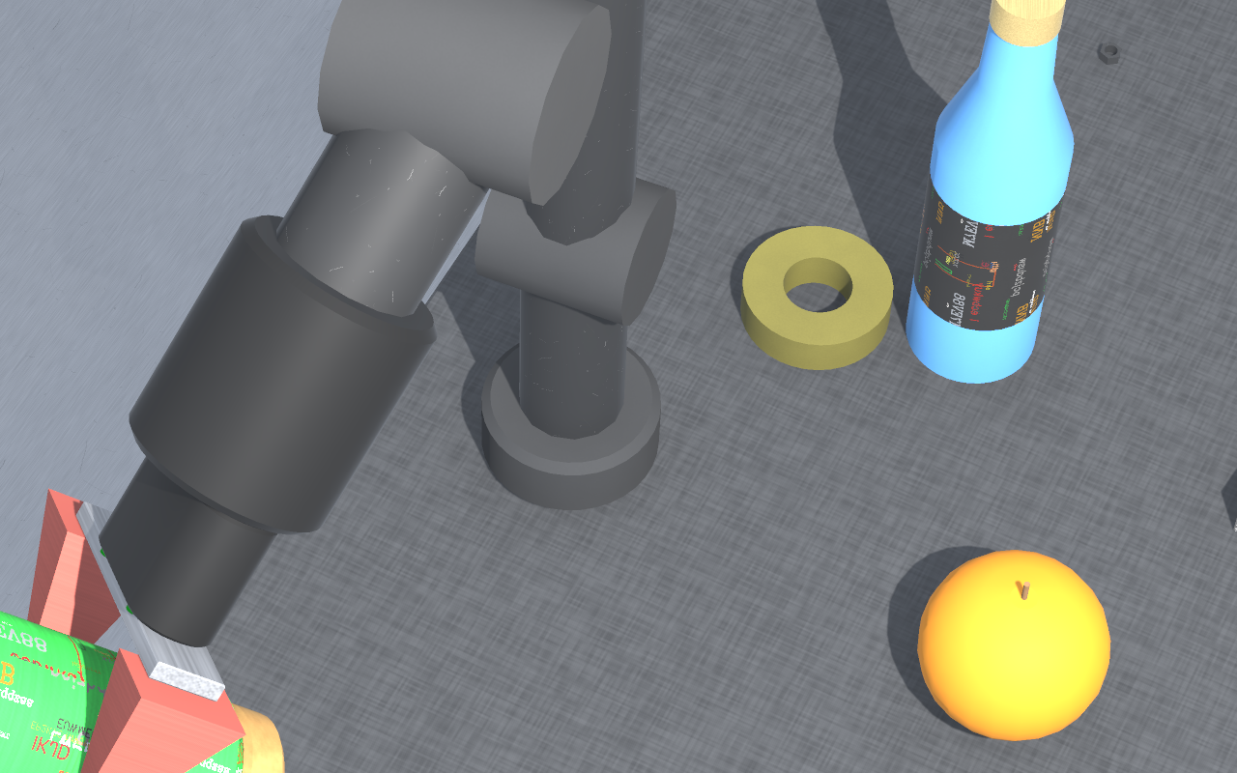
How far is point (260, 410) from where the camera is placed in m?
1.042

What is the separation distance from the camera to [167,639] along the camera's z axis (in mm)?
1065

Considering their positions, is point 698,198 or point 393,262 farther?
point 698,198

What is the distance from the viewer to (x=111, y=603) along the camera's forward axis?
1130 mm

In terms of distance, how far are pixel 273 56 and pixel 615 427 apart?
1339mm

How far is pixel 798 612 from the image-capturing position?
158.4cm

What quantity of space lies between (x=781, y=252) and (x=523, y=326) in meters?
0.175

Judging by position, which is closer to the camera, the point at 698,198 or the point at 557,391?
the point at 557,391

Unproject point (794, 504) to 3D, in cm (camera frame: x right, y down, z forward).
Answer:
(7.9, 5.3, 161.8)

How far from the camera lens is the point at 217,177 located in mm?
2804

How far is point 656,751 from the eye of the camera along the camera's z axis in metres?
1.541

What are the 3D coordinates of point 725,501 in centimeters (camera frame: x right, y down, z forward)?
(4.8, 5.1, 161.7)

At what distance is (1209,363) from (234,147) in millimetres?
1297

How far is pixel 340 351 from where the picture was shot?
1.038 meters

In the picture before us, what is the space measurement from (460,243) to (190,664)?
172.4 centimetres

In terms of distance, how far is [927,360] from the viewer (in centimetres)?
166.1

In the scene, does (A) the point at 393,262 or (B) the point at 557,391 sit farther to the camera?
(B) the point at 557,391
